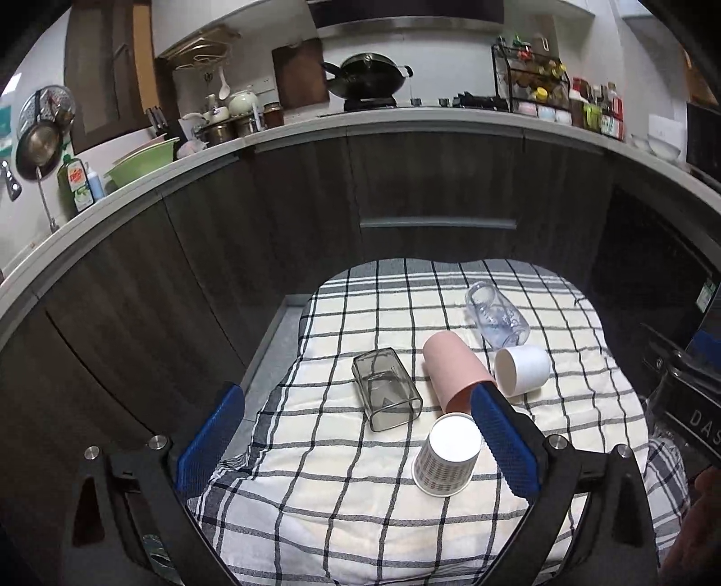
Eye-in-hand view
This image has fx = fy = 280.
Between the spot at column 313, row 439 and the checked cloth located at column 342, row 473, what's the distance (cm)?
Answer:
6.1 centimetres
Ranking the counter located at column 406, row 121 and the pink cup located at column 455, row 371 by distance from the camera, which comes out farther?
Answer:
the counter
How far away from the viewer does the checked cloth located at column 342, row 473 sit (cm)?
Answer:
28.5 centimetres
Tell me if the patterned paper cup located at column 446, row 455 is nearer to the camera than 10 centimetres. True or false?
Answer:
false
